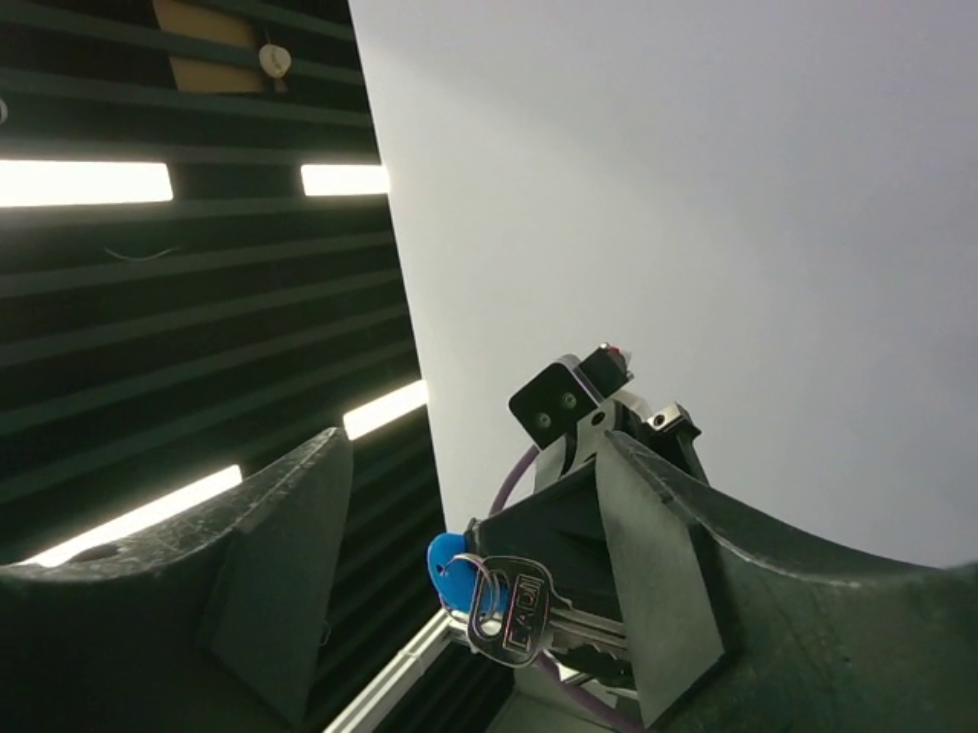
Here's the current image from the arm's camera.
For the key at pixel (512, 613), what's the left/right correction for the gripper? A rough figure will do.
1 cm to the right
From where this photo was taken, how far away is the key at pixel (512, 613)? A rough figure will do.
17 cm
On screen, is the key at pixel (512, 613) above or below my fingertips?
below
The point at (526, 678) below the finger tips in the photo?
yes
